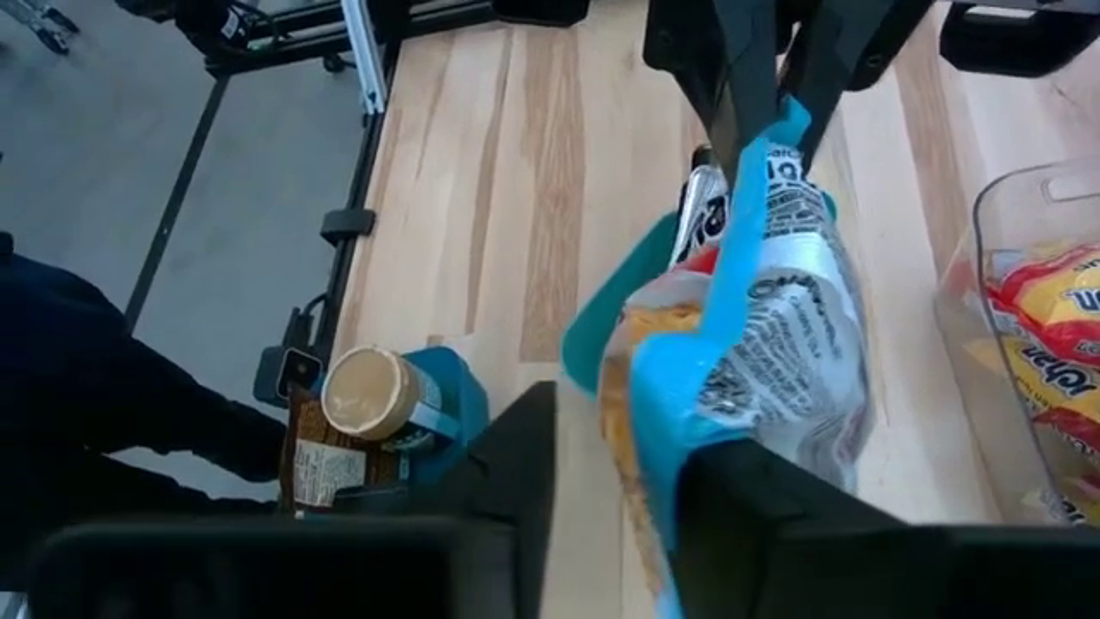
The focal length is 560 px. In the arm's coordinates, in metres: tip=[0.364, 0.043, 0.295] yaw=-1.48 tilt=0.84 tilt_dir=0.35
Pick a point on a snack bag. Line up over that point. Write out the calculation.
Snack bag: pixel (734, 346)
Spot straight below the gripper: (689, 526)
Gap right in the image ≈ 0.025 m
Gap up in the image ≈ 0.005 m
Image right, in the arm's axes = (cos(yaw), sin(yaw)) = (cos(-1.48), sin(-1.48)) = (0.091, -0.996)
Image up, in the arm's axes = (-sin(yaw), cos(yaw)) = (0.996, 0.091)
Move = gap right × image right + gap up × image up = 0.025 × (0.091, -0.996) + 0.005 × (0.996, 0.091) = (0.007, -0.024) m
New position = tip + move = (0.364, 0.043) + (0.007, -0.024) = (0.371, 0.019) m
Distance to move = √(0.007² + (-0.024)²) = 0.025 m
Lined up to begin with (within 0.02 m)? 0.025 ≥ 0.02, so no
